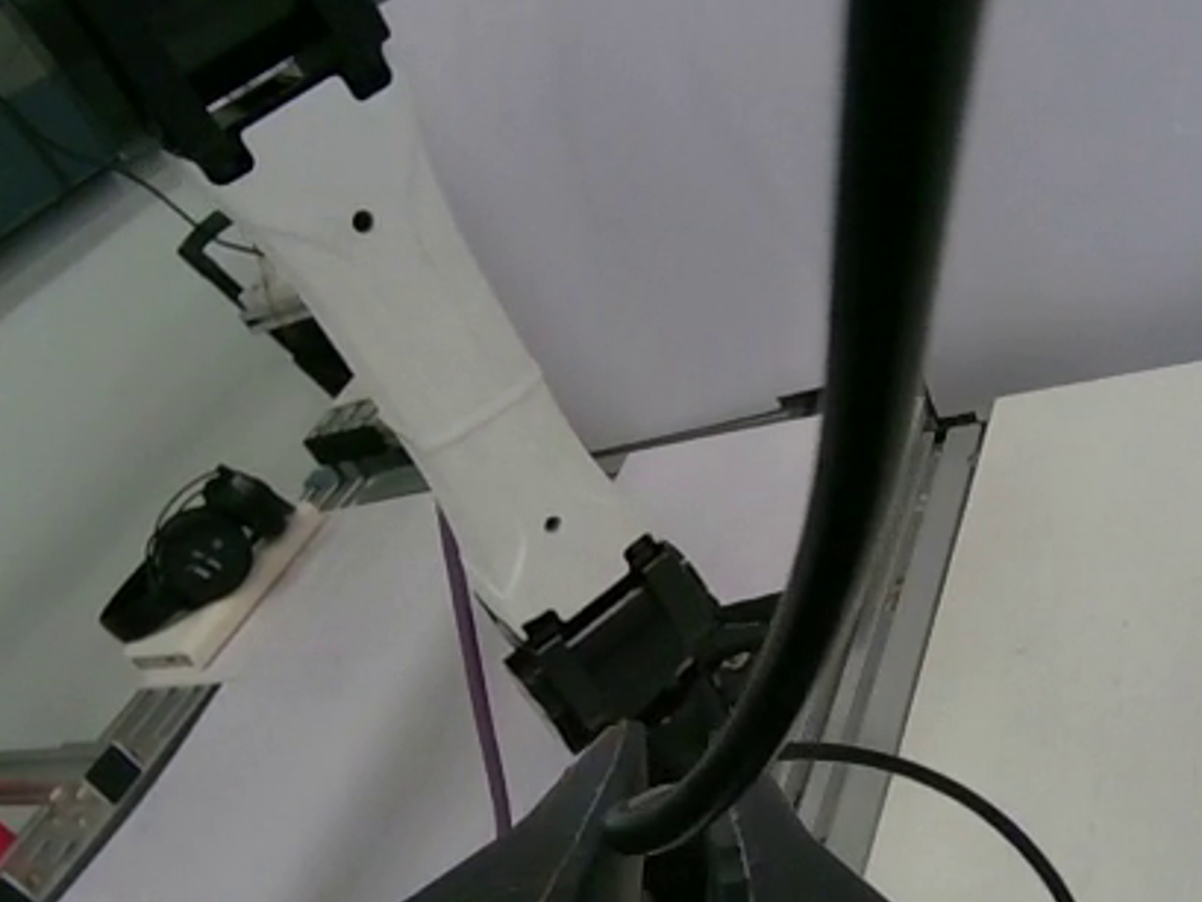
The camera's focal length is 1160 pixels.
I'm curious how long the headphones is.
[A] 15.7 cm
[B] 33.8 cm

A

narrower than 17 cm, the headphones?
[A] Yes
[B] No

A

